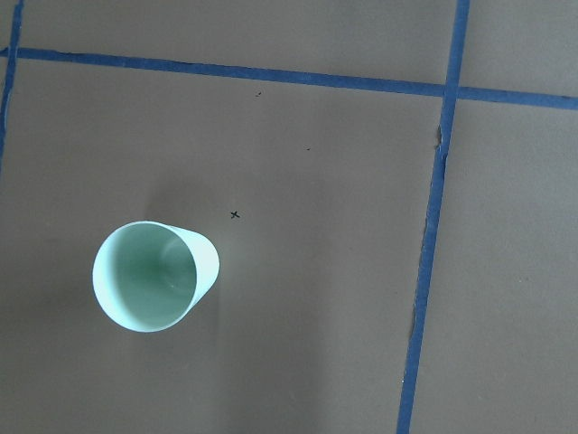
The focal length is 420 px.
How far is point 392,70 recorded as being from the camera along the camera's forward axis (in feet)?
1.140

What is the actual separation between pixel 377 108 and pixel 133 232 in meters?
0.218

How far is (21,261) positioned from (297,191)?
268 mm

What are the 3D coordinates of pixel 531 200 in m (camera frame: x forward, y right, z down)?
(0.333, 0.193, -0.012)

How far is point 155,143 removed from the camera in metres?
0.374

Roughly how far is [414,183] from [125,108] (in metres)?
0.262

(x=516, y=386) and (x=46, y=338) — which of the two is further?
(x=46, y=338)

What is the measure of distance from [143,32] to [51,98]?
106 millimetres

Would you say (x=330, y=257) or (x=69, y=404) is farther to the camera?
(x=69, y=404)

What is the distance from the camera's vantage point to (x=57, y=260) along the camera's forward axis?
1.263ft

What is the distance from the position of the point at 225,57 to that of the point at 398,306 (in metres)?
0.260

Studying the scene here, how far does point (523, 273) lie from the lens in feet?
1.094

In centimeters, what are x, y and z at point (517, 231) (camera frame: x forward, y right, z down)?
(33.4, 18.2, 1.3)

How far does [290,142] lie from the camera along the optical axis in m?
0.358

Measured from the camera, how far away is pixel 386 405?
346mm

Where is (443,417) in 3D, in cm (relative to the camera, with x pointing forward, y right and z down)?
(34.1, 12.6, 16.5)

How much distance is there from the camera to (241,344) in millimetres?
362

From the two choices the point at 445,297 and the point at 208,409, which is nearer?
the point at 445,297

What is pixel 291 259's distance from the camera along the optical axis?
35.7 centimetres

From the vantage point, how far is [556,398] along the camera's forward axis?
33.0 cm

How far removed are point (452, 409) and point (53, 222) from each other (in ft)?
1.263
